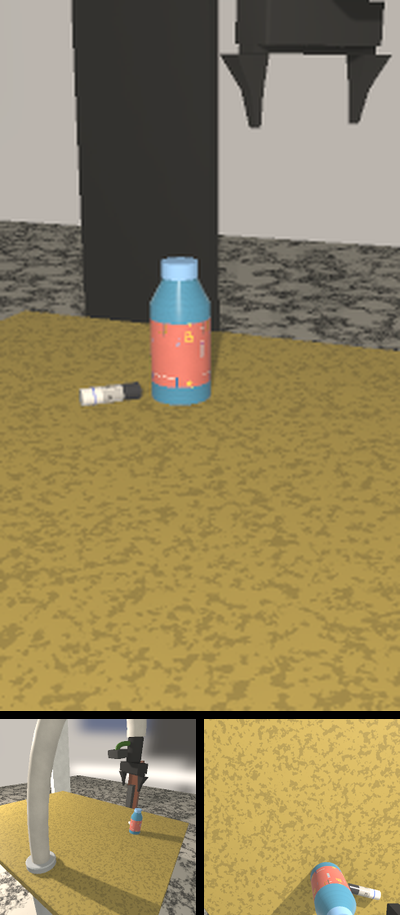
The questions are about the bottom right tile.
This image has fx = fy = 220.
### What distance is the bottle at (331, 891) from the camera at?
Roughly 26 centimeters.

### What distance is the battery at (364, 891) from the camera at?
Roughly 33 centimeters.

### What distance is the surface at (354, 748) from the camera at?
Roughly 31 centimeters.

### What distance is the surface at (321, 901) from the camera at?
Roughly 26 centimeters.

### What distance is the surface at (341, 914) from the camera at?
Roughly 23 centimeters.

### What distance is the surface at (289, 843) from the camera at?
Roughly 33 centimeters.

